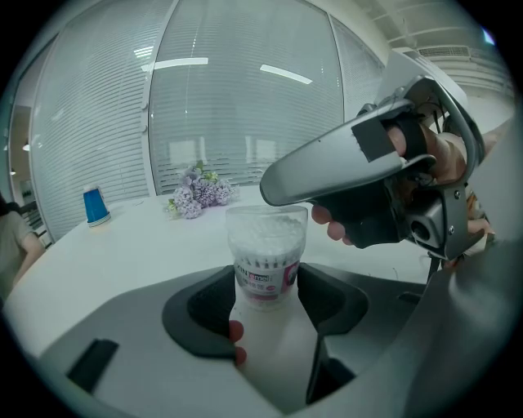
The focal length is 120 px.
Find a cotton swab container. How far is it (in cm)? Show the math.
Position in the image: (265, 235)
Edge pixels: (234, 257), (299, 257)
Size in the image = 299 - 234 = 65 px
Actual size: about 3.8 cm
Distance = focal length * actual size / size in the image = 120 * 3.8 / 65 = 7.0 cm
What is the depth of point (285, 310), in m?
0.09
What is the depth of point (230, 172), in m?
0.52
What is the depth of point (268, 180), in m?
0.07
